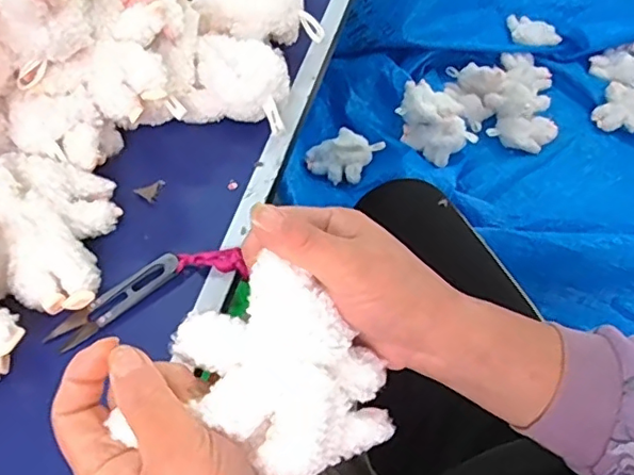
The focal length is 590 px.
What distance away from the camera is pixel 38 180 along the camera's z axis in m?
0.45

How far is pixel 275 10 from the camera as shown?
1.780 ft

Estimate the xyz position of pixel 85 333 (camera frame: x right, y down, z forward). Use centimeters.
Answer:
(-16.2, 6.8, 42.2)

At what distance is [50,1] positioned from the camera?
1.377ft

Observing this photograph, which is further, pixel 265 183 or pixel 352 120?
pixel 352 120

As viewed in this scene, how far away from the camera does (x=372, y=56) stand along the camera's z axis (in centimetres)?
126.8

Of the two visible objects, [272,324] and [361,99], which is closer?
[272,324]

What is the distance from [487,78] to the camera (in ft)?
3.99

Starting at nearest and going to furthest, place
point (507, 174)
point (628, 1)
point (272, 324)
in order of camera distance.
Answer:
point (272, 324), point (507, 174), point (628, 1)

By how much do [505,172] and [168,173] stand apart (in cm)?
82.0

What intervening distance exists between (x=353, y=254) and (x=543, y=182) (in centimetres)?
94.0

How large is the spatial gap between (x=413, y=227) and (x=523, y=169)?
0.63m

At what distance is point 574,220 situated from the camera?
1.07m

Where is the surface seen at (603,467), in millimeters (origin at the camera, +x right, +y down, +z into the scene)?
(167, 133, 338)

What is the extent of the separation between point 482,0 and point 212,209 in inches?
41.42

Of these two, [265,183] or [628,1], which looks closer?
[265,183]

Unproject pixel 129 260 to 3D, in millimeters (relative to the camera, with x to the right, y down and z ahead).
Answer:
(-142, 17, 456)

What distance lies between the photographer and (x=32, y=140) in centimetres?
46.8

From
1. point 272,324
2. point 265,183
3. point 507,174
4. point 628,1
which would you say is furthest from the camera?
point 628,1

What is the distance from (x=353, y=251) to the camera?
0.30 m

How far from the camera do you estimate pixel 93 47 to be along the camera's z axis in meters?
0.47

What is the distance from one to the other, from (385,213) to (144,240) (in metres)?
0.27

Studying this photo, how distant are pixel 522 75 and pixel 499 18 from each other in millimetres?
179
